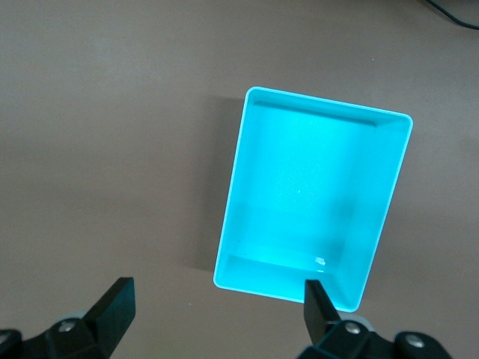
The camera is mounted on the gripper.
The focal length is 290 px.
> Gripper-to-turquoise bin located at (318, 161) alignment offset, please. Report lengths in centimeters. Use a full sentence.
The in-plane displacement between the gripper axis and the turquoise bin amounts to 15.4 centimeters to the right and 5.3 centimeters up.
> What's the approach-axis offset to the turquoise bin from the fingertips, in centimeters? Use a full sentence.
The axial distance from the jaws to the turquoise bin is 36.9 centimeters.
